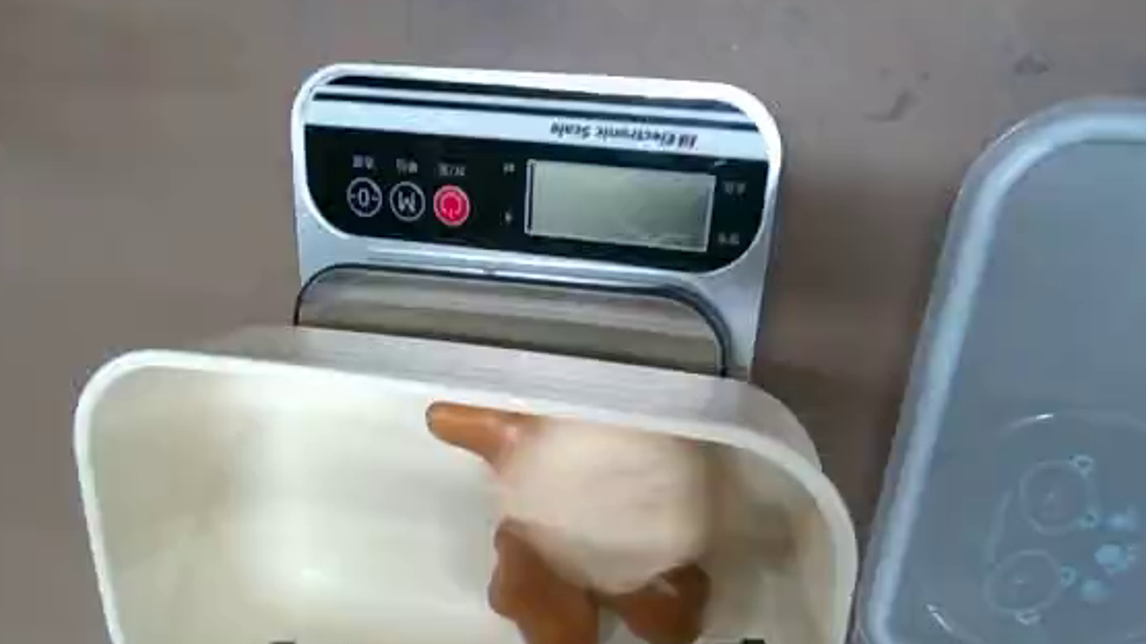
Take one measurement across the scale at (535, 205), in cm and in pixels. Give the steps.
Actual size ~ 14.7 cm
Edges: (293, 178), (771, 235)
Size in pixels = sqrt((771 - 293)**2 + (235 - 178)**2) = 481 px
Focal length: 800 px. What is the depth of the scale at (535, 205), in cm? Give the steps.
Distance from the camera = focal length * actual size / size in pixels = 800 * 14.7 / 481 = 24.4 cm
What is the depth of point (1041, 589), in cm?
26.0
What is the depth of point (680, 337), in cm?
23.5
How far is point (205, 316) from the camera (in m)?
0.294
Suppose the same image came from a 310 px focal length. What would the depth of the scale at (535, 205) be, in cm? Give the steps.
Distance from the camera = focal length * actual size / size in pixels = 310 * 14.7 / 481 = 9.5 cm
